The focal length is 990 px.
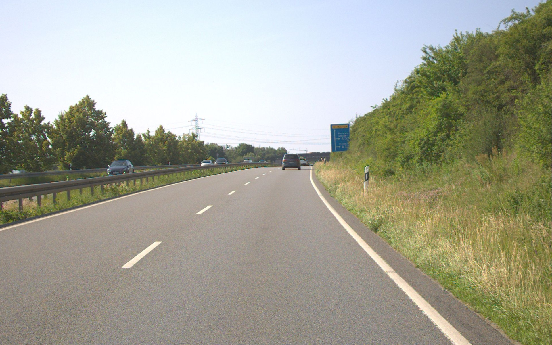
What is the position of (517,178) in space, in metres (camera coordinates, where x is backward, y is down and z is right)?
(-24.88, 0.25, 6.15)

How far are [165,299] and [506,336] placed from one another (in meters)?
3.74

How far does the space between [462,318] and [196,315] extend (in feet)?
8.33

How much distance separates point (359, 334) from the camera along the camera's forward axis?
28.1ft

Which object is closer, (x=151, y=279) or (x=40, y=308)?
(x=40, y=308)

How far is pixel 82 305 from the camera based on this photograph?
1004 cm

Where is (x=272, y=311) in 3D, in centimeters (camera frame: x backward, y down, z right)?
(-971, 140, -2)

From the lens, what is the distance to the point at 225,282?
471 inches

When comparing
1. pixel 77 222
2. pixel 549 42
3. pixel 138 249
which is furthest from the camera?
pixel 549 42

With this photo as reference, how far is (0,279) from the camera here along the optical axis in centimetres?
1214

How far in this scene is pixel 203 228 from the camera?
20432mm

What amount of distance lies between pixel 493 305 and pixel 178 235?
9.92m

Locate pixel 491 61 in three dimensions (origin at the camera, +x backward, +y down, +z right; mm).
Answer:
(-34429, -3749, 7589)

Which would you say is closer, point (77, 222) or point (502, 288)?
point (502, 288)

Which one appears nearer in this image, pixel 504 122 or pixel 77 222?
pixel 77 222

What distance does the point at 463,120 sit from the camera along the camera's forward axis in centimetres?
3684

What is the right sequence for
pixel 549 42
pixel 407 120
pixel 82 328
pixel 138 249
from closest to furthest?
pixel 82 328 → pixel 138 249 → pixel 549 42 → pixel 407 120

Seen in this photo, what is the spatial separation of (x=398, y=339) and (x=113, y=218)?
52.5 feet

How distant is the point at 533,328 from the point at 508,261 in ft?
12.1

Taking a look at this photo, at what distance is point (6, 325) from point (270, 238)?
966 cm

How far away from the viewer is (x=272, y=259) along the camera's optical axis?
47.9ft

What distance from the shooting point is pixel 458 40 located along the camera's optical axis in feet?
134

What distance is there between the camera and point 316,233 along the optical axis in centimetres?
1910
